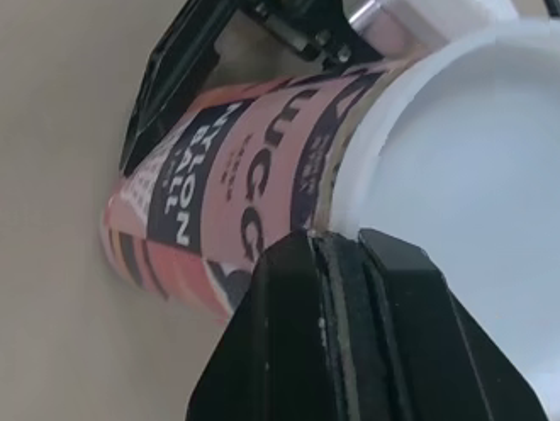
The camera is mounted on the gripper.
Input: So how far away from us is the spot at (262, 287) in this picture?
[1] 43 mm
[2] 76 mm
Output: 2
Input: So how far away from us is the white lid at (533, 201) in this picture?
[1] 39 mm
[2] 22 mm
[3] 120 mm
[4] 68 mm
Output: 3
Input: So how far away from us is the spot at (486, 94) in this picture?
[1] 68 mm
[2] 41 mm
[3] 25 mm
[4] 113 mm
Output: 4
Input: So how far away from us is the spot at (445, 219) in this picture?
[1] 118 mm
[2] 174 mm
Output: 1
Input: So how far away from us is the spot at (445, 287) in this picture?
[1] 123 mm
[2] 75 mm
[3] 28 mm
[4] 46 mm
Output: 2
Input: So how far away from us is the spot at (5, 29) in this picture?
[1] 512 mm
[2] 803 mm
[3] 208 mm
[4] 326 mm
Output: 3
